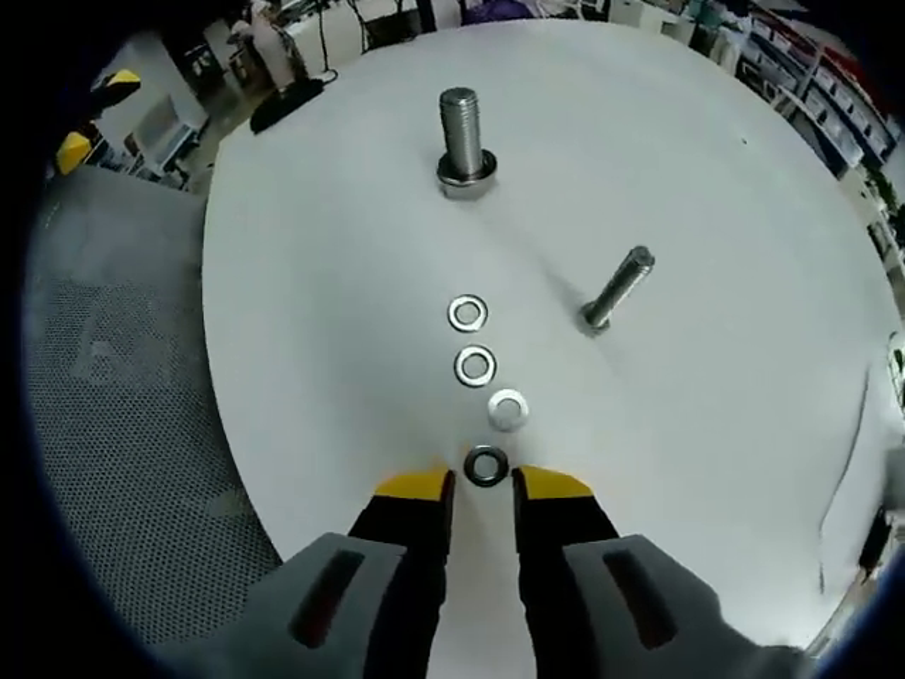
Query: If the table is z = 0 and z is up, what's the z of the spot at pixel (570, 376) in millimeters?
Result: 0 mm
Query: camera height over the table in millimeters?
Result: 135 mm
